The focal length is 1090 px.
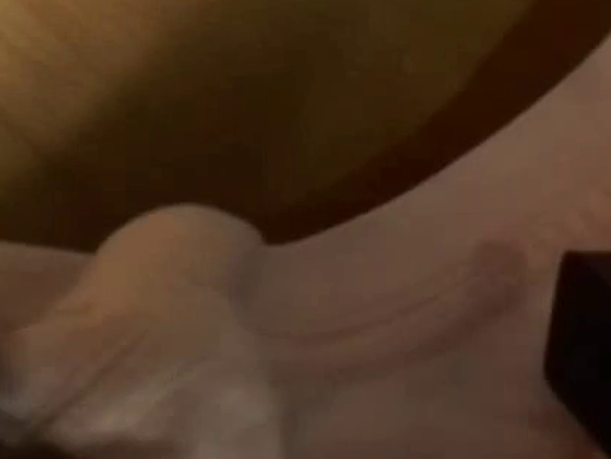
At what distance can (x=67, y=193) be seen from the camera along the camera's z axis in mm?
198

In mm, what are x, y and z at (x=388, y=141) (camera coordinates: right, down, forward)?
(15, -17, 217)

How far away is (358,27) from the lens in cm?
20.8

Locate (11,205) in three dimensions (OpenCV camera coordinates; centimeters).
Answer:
(-5.4, -0.4, 19.5)

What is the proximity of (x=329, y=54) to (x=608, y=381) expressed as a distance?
0.082 m

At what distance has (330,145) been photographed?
0.213 m

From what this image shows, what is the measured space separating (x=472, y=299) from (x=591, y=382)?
0.033 metres

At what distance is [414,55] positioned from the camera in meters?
0.213

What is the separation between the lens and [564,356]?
163mm

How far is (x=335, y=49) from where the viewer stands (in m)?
0.208

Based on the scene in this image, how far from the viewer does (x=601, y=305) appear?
154mm

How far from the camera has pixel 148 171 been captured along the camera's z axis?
202 millimetres

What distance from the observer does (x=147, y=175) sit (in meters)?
0.202

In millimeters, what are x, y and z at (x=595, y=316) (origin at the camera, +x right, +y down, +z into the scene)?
(37, 11, 155)
